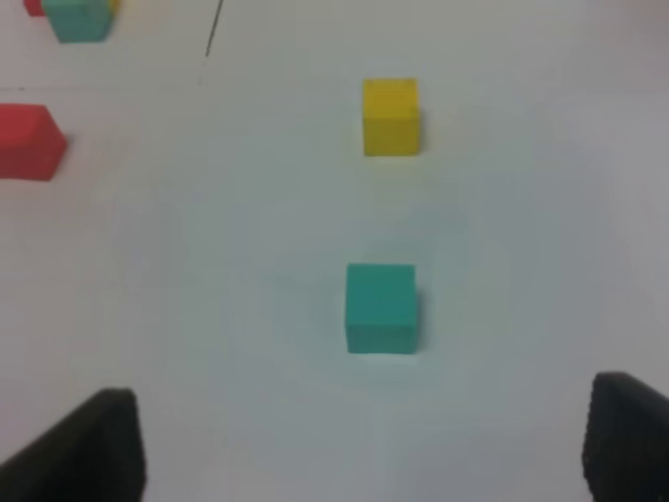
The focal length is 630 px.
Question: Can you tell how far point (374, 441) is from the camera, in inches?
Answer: The camera is 13.8 inches from point (374, 441).

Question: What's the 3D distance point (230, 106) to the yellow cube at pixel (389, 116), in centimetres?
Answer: About 14.3 centimetres, straight-line.

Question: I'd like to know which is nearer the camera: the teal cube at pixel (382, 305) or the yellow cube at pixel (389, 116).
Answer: The teal cube sits closer.

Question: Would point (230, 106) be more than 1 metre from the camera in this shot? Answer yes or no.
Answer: No.

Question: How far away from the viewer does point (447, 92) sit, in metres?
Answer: Roughly 0.510 metres.

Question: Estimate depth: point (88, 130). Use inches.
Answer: About 19.9 inches.

